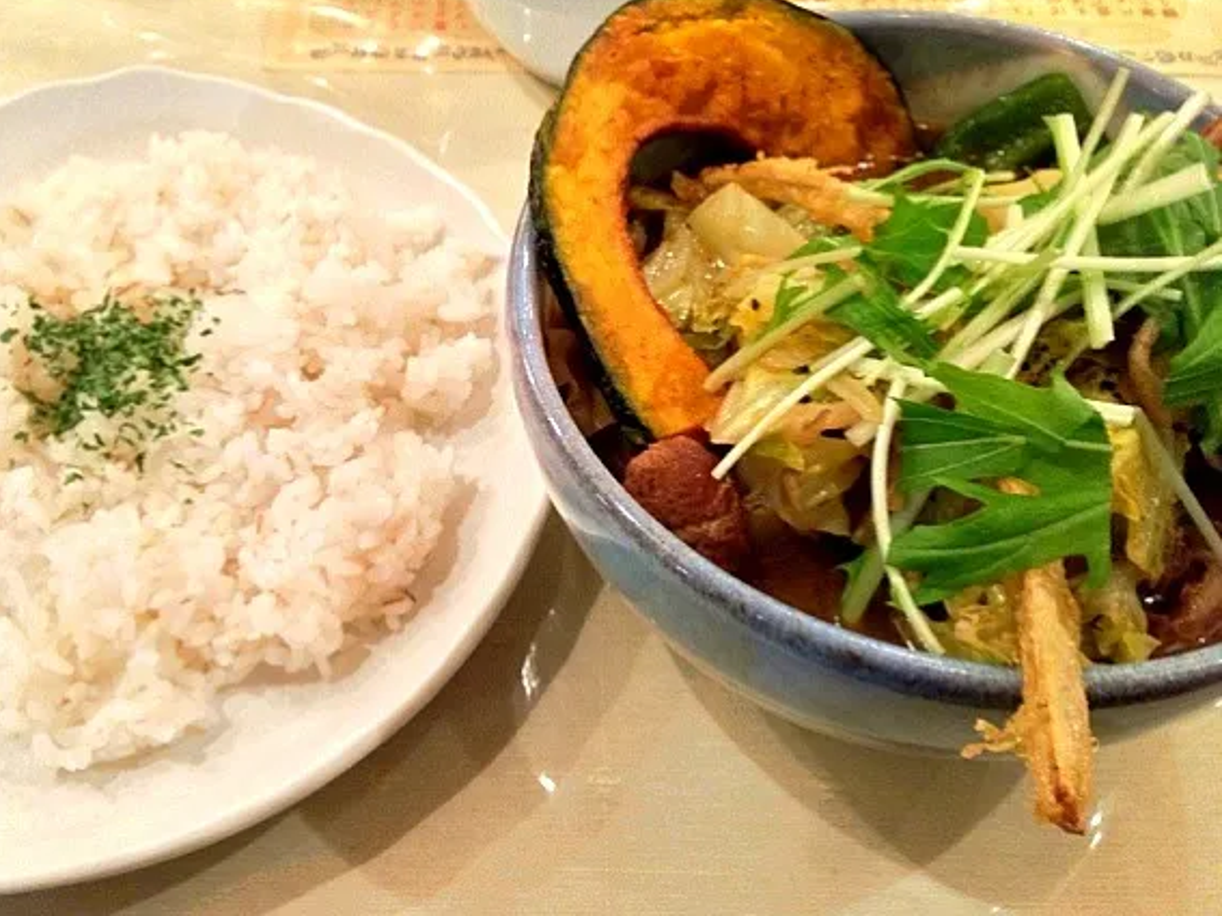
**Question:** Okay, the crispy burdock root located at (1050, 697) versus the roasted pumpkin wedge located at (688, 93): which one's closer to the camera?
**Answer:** the crispy burdock root

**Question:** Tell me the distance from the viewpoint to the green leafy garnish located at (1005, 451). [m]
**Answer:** about 0.398 meters

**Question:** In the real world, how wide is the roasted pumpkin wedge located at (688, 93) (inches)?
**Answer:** about 3.1 inches

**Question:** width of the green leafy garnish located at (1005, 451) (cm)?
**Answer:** about 5.1 centimeters

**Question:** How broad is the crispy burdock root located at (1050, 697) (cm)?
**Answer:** about 2.2 centimeters

